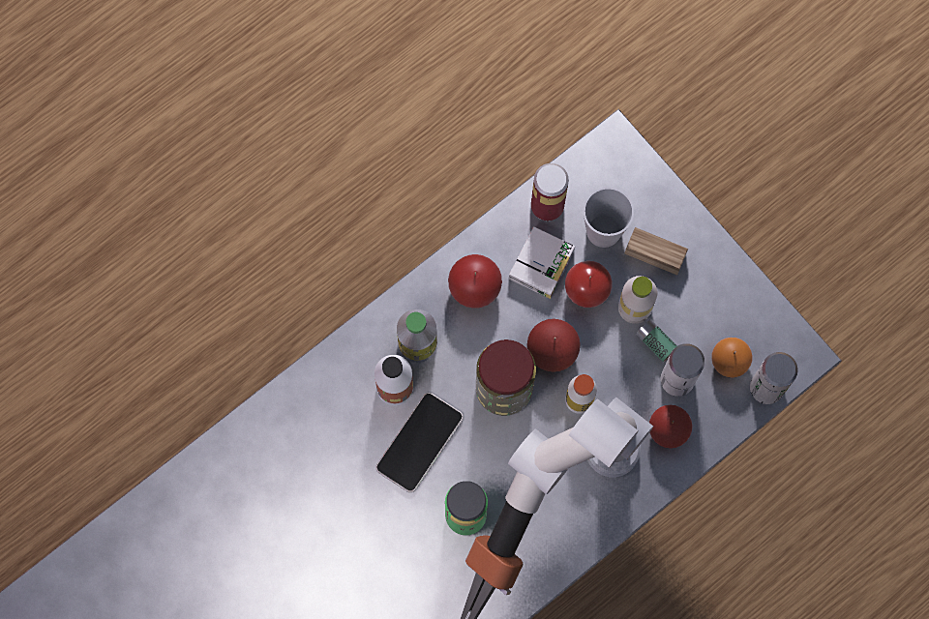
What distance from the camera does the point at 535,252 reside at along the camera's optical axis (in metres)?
3.08

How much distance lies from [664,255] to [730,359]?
0.641 ft

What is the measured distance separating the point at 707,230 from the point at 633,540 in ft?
2.39

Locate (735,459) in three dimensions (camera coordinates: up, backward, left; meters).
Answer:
(-0.276, -3.634, -0.499)

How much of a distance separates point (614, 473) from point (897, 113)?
1.20 m

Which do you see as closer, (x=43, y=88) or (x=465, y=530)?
(x=465, y=530)

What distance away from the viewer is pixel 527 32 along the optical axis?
3.84 m

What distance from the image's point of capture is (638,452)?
2.99m

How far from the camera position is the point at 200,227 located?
3.74 metres

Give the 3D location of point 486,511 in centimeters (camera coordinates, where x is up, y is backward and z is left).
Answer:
(-29.5, -288.9, -3.2)

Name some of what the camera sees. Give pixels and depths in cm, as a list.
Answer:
- cup (607, 216): 311.8 cm
- bottle (581, 394): 293.9 cm

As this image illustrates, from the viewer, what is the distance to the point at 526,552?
9.802ft

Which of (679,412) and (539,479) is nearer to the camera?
(539,479)

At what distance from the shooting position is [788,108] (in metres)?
3.81

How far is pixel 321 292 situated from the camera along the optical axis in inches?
146.08

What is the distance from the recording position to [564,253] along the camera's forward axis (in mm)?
3079

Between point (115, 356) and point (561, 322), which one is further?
point (115, 356)

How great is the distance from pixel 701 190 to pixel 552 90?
0.35 m
